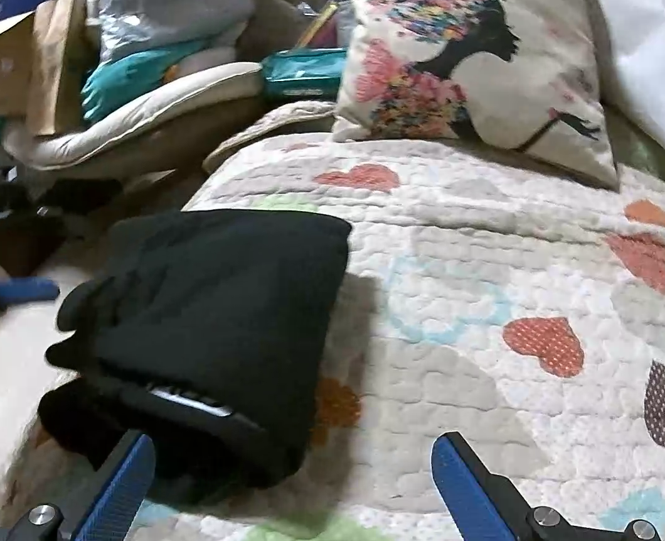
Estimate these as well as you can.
Prompt: Does the spot at x=177, y=73 appear deeper in the image than the spot at x=187, y=239?
Response: Yes

Prompt: How far do you reckon the spot at x=374, y=438 is from the spot at x=53, y=370? Round it. Reply in plain English.
Response: Looks like 81 cm.

Prompt: What's the depth of the spot at x=374, y=438 in this frame? Round it. Reply in plain English.
Response: Somewhere near 20 cm.

